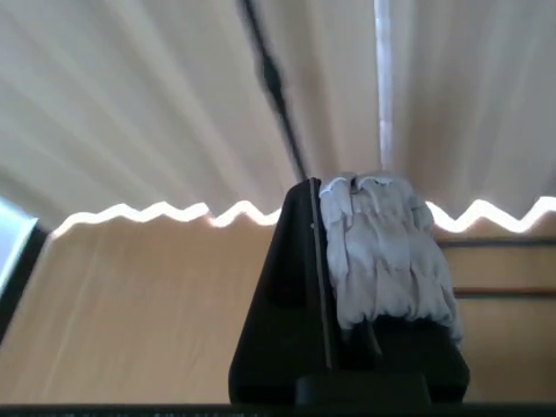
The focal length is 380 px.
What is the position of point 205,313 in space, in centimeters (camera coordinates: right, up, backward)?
(-25.9, -37.2, -134.8)

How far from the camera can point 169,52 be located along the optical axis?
793mm

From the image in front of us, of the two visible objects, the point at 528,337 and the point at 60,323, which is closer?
the point at 528,337

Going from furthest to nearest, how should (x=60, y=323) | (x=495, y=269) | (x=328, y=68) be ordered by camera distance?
(x=60, y=323)
(x=495, y=269)
(x=328, y=68)

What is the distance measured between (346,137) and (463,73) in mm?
327

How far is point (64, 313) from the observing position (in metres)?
1.504

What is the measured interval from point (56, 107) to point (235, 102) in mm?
470

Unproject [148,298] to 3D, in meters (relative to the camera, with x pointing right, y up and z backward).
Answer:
(-0.488, -0.337, -1.434)

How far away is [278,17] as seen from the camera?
711mm

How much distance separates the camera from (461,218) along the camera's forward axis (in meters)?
1.225

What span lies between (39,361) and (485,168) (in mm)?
1669

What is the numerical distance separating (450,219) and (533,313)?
36.6cm

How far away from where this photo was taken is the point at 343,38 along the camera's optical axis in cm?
71.0

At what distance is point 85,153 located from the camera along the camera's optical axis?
1170mm

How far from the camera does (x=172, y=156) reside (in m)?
1.150

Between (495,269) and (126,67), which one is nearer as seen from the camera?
(126,67)

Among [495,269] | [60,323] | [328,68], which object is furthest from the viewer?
[60,323]

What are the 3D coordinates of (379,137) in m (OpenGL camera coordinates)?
(0.247, 0.175, -0.915)

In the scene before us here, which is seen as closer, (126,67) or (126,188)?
(126,67)

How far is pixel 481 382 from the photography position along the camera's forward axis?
0.988 meters

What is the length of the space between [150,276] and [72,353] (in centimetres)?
38.9

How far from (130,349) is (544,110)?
4.718 ft

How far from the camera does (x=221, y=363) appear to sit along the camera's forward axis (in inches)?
49.03
